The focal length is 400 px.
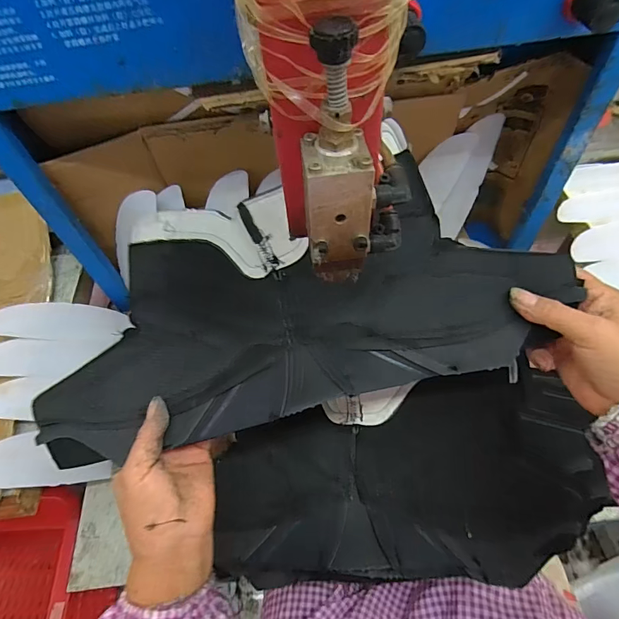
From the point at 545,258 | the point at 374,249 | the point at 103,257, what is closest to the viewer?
the point at 374,249

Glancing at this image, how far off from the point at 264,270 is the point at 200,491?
0.616ft

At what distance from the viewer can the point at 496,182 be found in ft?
2.07

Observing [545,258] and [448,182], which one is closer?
[545,258]

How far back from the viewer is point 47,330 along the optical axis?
1.800ft

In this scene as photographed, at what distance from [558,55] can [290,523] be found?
22.90 inches

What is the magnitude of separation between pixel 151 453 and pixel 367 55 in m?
0.29

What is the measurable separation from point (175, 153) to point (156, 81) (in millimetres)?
144

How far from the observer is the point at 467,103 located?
19.60 inches

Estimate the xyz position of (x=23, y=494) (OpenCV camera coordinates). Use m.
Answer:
(-0.319, 0.206, 0.447)

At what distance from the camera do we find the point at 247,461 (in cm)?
41.2

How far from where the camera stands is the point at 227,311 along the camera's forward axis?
13.87 inches

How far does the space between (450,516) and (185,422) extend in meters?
0.26

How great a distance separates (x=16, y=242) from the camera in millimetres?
632

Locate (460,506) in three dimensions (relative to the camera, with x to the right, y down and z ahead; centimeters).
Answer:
(14.4, 18.8, 38.2)

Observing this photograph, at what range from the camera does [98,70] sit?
1.181 feet

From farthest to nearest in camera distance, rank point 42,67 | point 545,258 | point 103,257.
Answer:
1. point 103,257
2. point 42,67
3. point 545,258

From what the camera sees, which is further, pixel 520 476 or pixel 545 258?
pixel 520 476

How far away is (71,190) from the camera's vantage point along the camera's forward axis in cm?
48.7

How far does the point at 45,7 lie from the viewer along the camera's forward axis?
0.32m

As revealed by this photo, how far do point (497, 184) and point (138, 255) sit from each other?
1.781ft

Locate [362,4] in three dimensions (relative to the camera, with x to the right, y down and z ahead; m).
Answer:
(0.022, -0.128, 0.168)

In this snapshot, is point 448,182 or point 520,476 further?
point 448,182
